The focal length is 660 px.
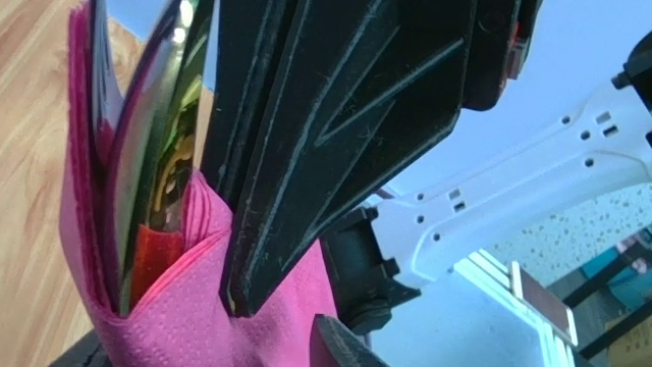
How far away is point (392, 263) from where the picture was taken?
0.511 m

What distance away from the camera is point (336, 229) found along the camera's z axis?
21.09 inches

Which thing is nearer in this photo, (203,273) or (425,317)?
(203,273)

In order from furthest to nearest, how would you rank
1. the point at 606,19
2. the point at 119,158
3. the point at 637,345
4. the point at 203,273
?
the point at 637,345
the point at 606,19
the point at 203,273
the point at 119,158

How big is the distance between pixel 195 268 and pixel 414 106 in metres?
0.082

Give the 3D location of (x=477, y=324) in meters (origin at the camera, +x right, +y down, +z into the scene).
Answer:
(0.193, 0.185, 0.886)

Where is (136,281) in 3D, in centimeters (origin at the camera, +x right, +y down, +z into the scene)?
(-3.0, 1.5, 10.0)

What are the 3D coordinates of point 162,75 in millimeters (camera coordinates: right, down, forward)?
(-23, -15, 93)

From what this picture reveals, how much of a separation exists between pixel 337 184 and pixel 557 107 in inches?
28.39

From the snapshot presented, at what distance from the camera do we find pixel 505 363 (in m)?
0.882

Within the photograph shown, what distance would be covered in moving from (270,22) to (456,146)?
0.730m

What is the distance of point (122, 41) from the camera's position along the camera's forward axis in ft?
2.232

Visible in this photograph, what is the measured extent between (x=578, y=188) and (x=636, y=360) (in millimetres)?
3088

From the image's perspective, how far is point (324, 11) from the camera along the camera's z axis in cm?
12.9

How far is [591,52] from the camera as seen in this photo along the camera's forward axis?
77.3cm

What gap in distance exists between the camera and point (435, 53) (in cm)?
15.8

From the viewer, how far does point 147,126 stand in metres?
0.093

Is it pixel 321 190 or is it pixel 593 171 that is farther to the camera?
pixel 593 171

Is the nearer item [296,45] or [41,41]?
[296,45]

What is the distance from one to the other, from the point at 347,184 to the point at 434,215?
350mm

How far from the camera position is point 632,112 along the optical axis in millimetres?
446

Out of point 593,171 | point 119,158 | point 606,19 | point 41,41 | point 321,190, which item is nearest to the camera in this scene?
point 119,158

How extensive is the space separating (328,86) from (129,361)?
63mm
